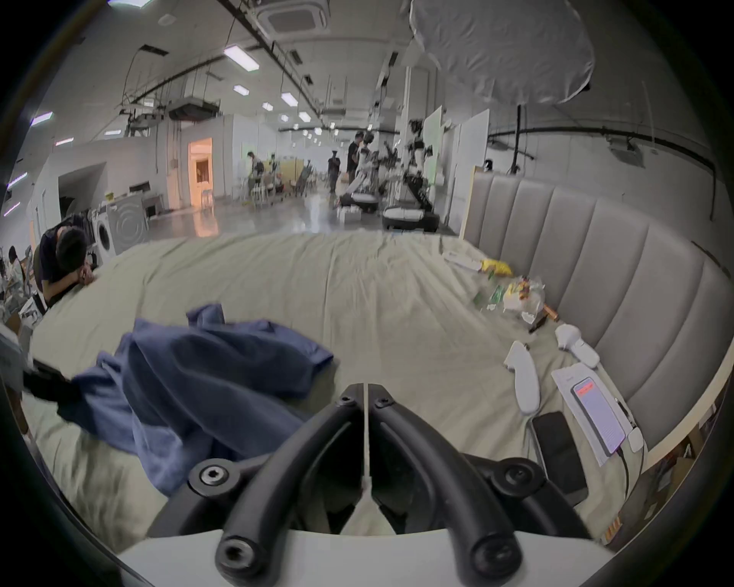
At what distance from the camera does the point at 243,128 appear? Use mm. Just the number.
4773
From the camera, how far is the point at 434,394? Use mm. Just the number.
275
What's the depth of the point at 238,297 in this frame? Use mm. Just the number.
438
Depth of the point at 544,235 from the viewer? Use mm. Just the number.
476
